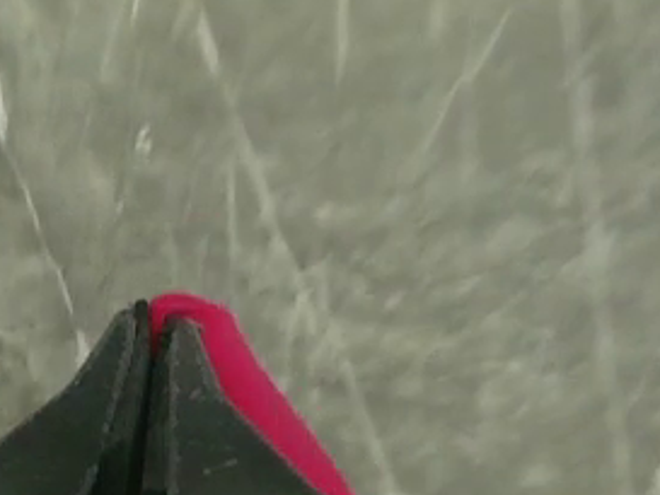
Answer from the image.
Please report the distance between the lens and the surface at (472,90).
19.0 inches

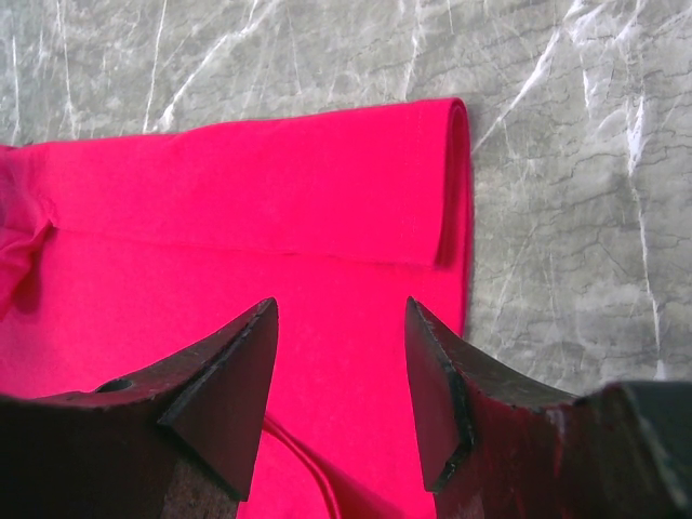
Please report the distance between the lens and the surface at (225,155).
11.1 inches

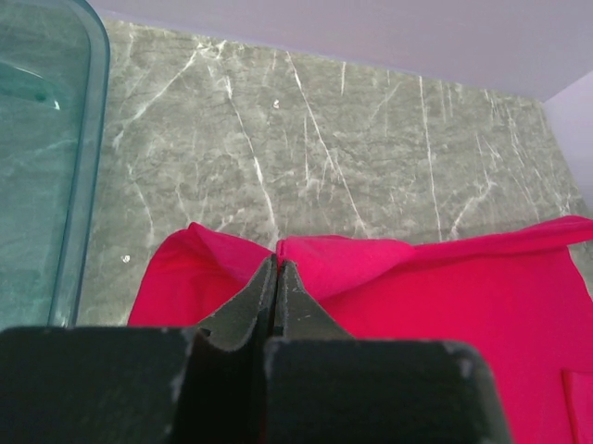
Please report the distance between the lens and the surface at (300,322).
3.3 inches

